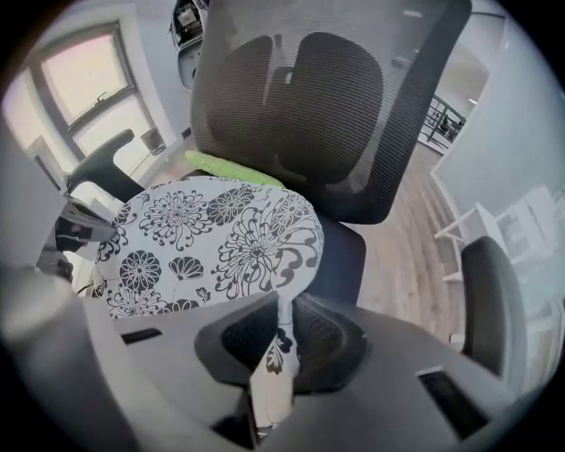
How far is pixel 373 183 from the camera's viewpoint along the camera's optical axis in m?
0.175

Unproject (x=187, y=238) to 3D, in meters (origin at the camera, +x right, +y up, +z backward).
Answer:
(-0.157, -0.020, -0.196)

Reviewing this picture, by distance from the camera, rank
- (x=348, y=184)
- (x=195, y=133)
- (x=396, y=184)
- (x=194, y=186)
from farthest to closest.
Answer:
(x=195, y=133) → (x=194, y=186) → (x=348, y=184) → (x=396, y=184)

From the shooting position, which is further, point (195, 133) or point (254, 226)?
point (195, 133)

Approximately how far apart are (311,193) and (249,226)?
14.3 cm

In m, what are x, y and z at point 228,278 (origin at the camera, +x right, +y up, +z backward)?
(-0.070, -0.068, -0.161)

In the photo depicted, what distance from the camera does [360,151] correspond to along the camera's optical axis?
16.0 centimetres

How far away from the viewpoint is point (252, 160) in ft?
0.907

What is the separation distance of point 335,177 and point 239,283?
215 mm

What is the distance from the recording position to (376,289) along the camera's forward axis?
0.561 meters

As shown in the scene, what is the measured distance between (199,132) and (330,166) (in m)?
0.317

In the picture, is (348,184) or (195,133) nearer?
(348,184)

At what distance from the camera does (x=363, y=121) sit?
0.448ft

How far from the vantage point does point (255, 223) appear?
7.42 inches

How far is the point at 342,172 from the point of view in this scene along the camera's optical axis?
0.642 ft

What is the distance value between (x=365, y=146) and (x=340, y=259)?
17.5 cm

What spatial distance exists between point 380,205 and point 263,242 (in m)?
0.196

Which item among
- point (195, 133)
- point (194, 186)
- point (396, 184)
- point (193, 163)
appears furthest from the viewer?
point (193, 163)

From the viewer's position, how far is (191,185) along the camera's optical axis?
22.5 centimetres

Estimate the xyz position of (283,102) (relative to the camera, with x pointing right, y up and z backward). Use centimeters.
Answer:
(0.1, 19.5, -16.9)

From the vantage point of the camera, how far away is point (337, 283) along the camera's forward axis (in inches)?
7.33

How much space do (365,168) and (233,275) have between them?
0.777ft
